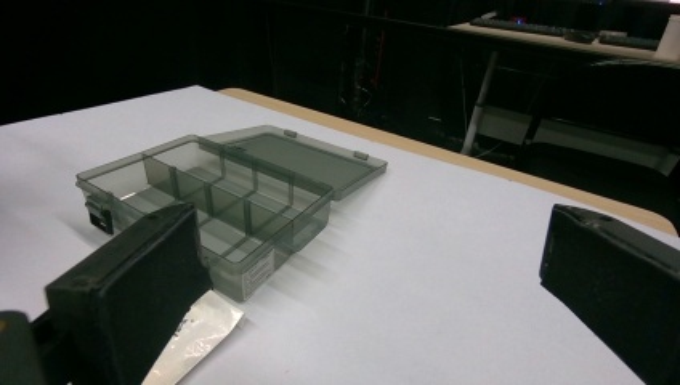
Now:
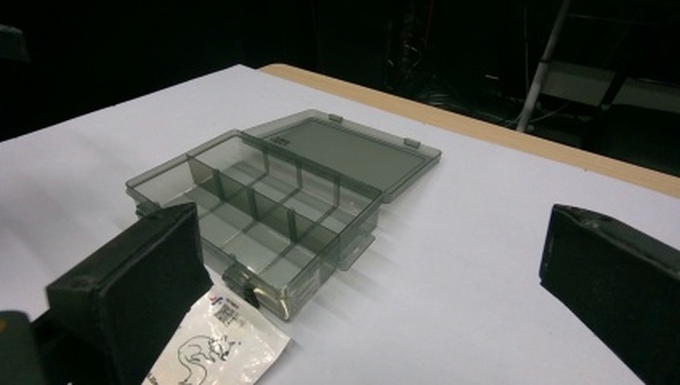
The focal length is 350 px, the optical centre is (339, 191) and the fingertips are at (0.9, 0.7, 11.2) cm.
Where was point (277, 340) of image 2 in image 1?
[230, 317]
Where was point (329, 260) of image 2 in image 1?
[283, 244]
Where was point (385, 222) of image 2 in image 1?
[335, 219]
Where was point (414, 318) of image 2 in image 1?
[362, 297]
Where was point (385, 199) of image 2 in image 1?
[336, 196]
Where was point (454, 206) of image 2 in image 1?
[398, 206]
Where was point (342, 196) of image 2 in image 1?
[295, 196]
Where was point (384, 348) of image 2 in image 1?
[334, 323]
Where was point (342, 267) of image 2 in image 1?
[295, 249]
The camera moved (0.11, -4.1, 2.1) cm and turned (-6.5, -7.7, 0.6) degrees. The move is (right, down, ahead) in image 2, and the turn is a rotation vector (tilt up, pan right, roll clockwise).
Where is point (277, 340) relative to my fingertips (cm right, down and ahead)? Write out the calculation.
Same point in image 1: (230, 317)
Lens distortion: small
With the camera's turn undone = (230, 317) rotated by (6.5, 7.7, -0.6) degrees = (284, 271)
Disparity in y = 271 - 340 = -69 px
Pixels from centre = 271 - 191 = 80 px
Depth = (focal length × move down - pixels from centre × move ahead) / disparity = (350 × (-4.1) - 80 × 2.1) / (-69) = (-1435 - 168) / (-69) = -1603 / (-69) = 23.2 cm
Right of the camera = (x - centre x) × depth / focal length = (277 - 339) × 23.2 / 350 = -4.1 cm
Down from the camera = (y - centre y) × depth / focal length = (340 - 191) × 23.2 / 350 = 9.9 cm
Offset = (right, down, depth) - fingertips = (-4.1, 9.9, 23.2) - (0.9, 0.7, 11.2) = (-5.0, 9.2, 12.0) cm
If I closed now, would that point be between the fingertips? no
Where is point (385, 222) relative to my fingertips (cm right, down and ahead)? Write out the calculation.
Same point in image 1: (335, 219)
Lens distortion: small
With the camera's turn undone = (335, 219) rotated by (6.5, 7.7, -0.6) degrees = (382, 179)
Disparity in y = 179 - 222 = -43 px
Pixels from centre = 179 - 191 = -12 px
Depth = (focal length × move down - pixels from centre × move ahead) / disparity = (350 × (-4.1) - (-12) × 2.1) / (-43) = (-1435 - (-25.2)) / (-43) = -1409.8 / (-43) = 32.8 cm
Right of the camera = (x - centre x) × depth / focal length = (385 - 339) × 32.8 / 350 = 4.3 cm
Down from the camera = (y - centre y) × depth / focal length = (222 - 191) × 32.8 / 350 = 2.9 cm
Offset = (right, down, depth) - fingertips = (4.3, 2.9, 32.8) - (0.9, 0.7, 11.2) = (3.4, 2.2, 21.6) cm
If I closed now, would that point be between the fingertips? no
